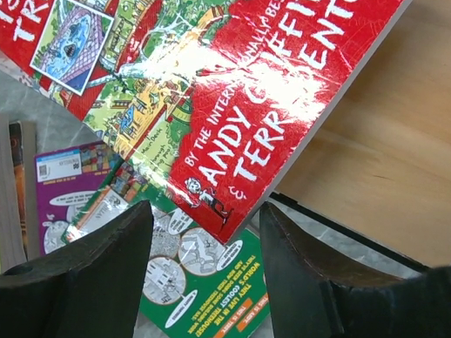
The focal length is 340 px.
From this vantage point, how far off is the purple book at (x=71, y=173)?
That's 38.3 cm.
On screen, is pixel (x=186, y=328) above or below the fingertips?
Pixel (x=186, y=328) appears below the fingertips in the picture.
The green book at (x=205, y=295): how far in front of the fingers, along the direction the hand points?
Around 3.0 cm to go.
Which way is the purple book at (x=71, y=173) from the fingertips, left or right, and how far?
About 15.9 cm to the left.
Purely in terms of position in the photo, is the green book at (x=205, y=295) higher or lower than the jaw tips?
In the photo, the green book at (x=205, y=295) appears lower than the jaw tips.
